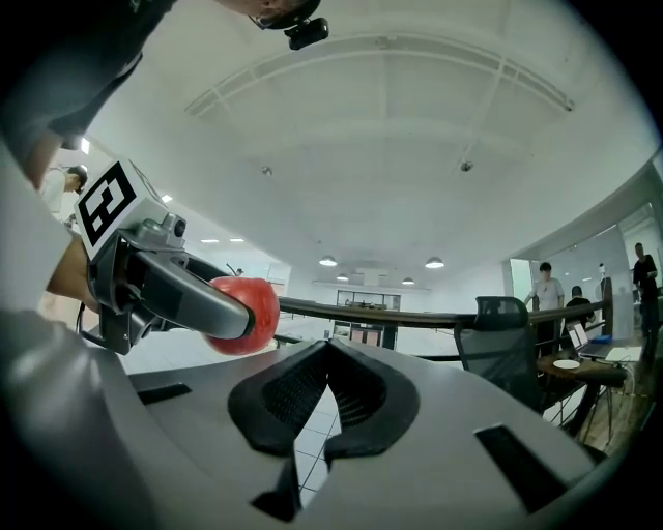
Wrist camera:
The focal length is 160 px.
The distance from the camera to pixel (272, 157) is 2.557 metres.
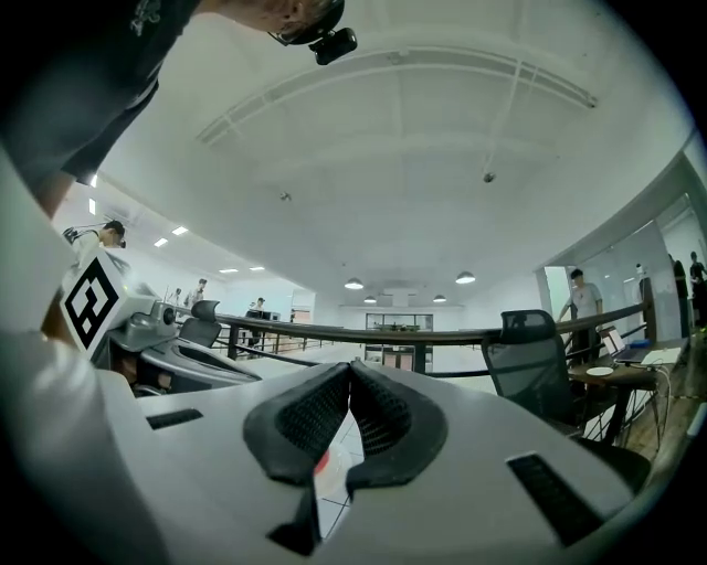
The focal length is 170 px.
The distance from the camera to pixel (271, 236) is 3.637 metres.
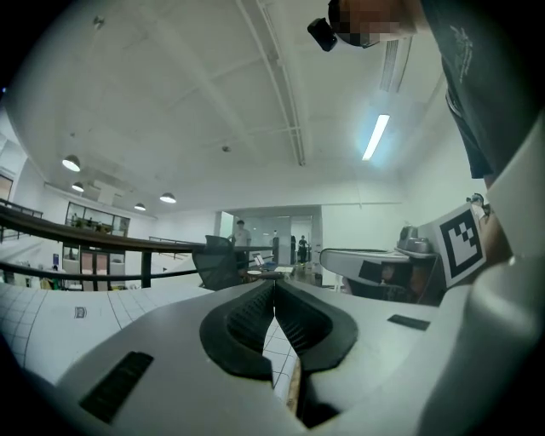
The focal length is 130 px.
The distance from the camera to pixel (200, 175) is 4.089 metres.
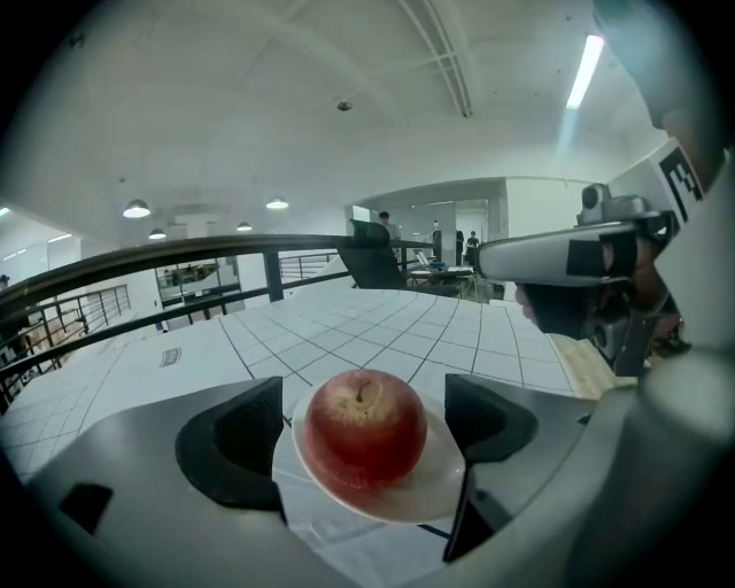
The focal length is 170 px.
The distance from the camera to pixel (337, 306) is 0.519 metres.
